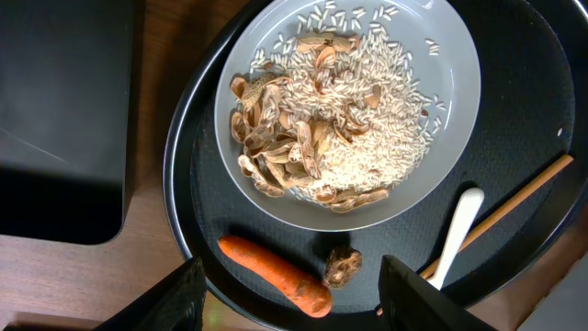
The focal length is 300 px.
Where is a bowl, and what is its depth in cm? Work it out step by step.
Position in the image: (425, 22)
Edges: (215, 115), (476, 115)
Span in pixels = 476 - 215 = 261 px
Physical span ≈ 18.5 cm
Depth = focal length · physical span / span in pixels = 300 · 18.5 / 261 = 21.3 cm
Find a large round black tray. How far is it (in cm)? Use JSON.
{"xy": [529, 35], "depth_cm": 21.3}
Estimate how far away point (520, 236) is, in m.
0.301
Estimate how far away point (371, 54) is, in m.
0.201
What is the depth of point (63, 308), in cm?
28.9
